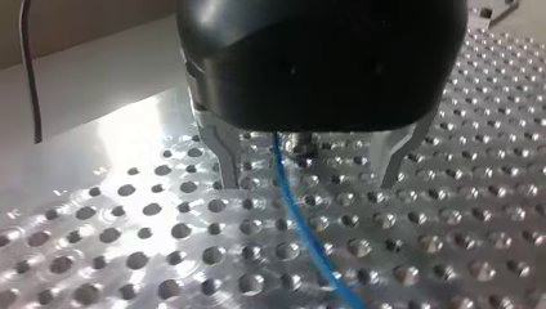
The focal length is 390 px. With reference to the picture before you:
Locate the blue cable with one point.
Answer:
(303, 225)

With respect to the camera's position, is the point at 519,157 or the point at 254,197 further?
the point at 519,157

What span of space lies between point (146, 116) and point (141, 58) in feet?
6.736

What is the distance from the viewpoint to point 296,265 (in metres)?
0.148

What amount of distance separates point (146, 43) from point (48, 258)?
2.358 m

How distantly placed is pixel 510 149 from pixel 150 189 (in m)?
0.185

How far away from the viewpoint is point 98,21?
7.646 feet

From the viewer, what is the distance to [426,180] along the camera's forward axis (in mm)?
187

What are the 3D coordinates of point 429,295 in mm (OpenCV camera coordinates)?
(53, 45, 137)

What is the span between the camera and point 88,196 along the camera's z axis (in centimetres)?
18.1

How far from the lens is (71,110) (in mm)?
1659

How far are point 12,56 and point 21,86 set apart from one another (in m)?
0.325

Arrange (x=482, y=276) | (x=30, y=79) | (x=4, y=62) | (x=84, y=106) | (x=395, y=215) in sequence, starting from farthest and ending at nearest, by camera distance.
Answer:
(x=4, y=62), (x=84, y=106), (x=30, y=79), (x=395, y=215), (x=482, y=276)

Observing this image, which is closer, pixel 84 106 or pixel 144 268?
pixel 144 268

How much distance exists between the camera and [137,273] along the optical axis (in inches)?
5.77

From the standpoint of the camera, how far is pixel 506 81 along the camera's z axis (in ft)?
0.890

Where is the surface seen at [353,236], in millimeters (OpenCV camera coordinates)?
(31, 28, 160)

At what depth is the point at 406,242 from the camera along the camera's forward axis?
0.157m
